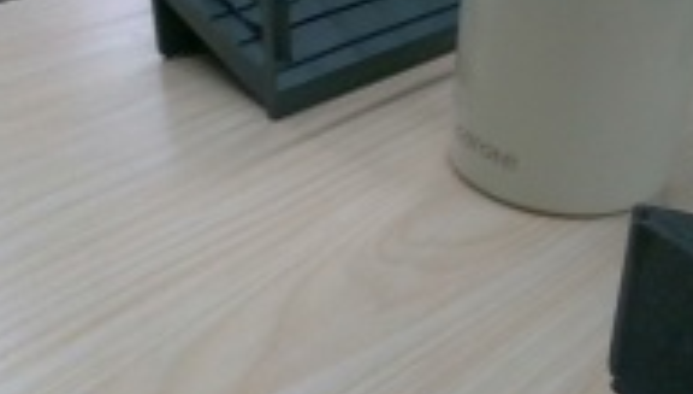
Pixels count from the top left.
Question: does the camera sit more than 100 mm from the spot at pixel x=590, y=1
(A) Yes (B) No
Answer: A

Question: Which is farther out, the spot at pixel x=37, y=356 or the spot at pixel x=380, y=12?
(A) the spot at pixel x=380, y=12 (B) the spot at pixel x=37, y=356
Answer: A

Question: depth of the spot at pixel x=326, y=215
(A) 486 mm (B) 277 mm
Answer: B

